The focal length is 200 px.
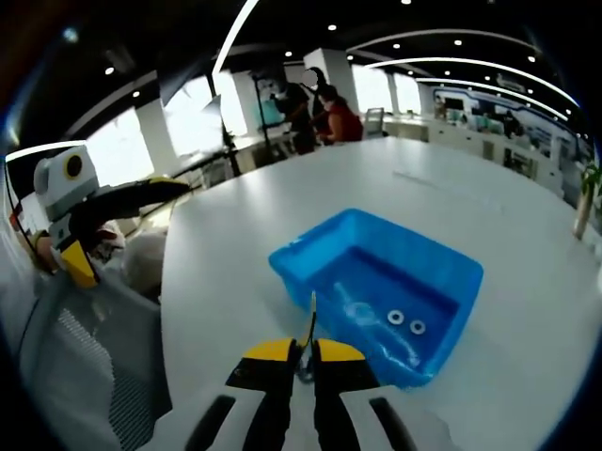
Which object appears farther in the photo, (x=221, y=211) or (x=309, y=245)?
(x=221, y=211)

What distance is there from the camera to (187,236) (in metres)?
0.382

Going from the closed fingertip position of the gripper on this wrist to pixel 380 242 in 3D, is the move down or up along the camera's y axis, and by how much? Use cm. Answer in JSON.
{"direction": "up", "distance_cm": 6.1}

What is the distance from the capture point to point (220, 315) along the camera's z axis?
205mm

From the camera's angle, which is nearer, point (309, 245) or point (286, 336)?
point (286, 336)

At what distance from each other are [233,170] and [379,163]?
0.688 m

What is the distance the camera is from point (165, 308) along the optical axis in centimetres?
21.9

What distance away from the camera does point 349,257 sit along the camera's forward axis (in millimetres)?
240

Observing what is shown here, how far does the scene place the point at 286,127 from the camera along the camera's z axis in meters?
2.060

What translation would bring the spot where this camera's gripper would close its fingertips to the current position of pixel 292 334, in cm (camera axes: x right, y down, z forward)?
(-1.5, 2.7, 4.9)

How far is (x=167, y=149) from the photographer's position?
2894 millimetres

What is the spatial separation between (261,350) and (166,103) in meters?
1.169

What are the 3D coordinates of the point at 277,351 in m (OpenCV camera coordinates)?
(-0.013, 0.052, 0.084)

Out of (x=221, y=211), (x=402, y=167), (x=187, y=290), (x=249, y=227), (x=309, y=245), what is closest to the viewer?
(x=309, y=245)

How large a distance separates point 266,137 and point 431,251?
195.9cm

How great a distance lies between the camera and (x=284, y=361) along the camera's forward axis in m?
0.075

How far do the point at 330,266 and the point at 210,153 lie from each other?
79.0 centimetres

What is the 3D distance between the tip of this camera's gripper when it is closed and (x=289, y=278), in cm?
5.7

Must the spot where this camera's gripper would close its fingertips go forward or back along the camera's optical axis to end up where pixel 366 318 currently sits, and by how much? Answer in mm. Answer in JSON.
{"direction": "forward", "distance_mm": 46}

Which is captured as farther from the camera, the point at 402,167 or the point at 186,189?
the point at 402,167

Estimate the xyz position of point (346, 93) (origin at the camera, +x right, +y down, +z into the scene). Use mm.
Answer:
(813, -2803, 2937)

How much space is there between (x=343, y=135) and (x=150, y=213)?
3886 millimetres

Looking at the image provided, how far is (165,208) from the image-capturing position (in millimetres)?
3160

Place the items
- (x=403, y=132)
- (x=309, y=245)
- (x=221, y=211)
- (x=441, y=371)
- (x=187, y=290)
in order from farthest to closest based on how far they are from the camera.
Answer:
(x=403, y=132)
(x=221, y=211)
(x=187, y=290)
(x=309, y=245)
(x=441, y=371)

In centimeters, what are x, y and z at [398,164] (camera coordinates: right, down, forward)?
(28.9, -23.5, 52.7)

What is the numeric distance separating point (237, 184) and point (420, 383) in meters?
0.666

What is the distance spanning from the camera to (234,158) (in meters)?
0.860
